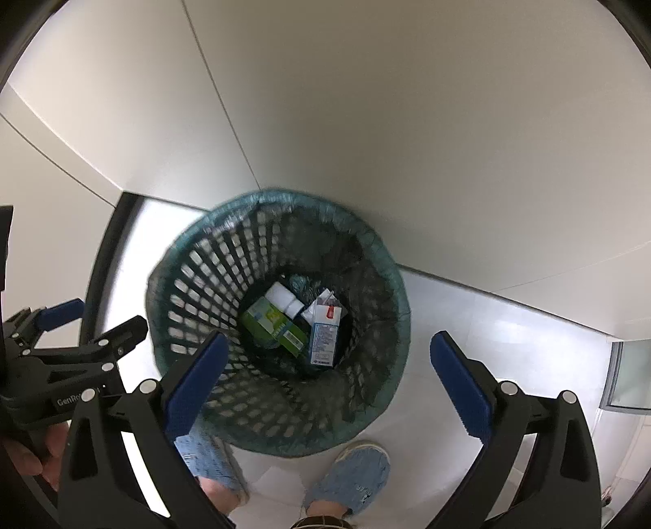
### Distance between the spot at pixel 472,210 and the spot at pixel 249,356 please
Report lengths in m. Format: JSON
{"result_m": 0.404}

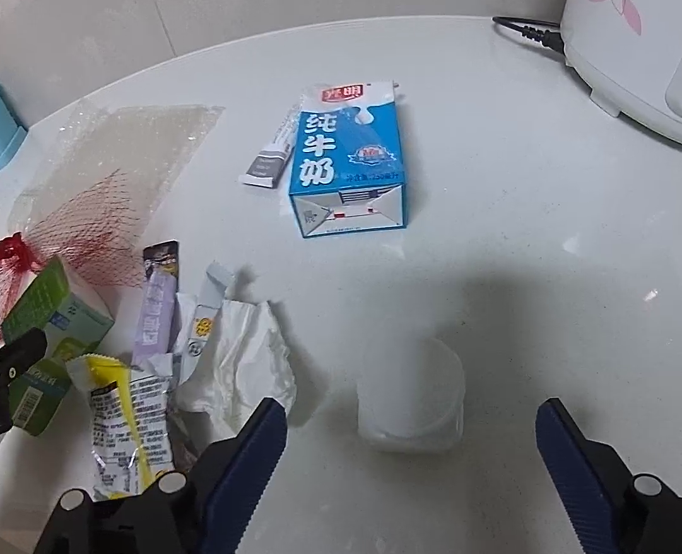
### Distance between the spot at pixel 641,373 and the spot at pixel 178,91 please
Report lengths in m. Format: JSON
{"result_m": 0.491}

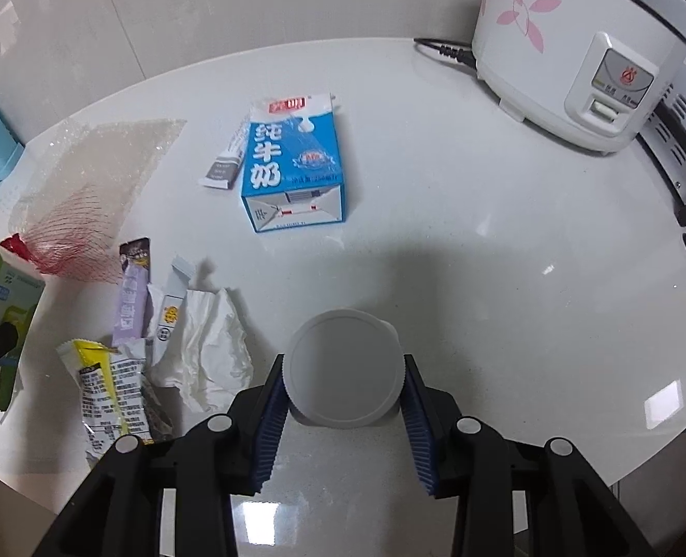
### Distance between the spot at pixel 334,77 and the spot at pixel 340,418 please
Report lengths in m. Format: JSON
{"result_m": 0.348}

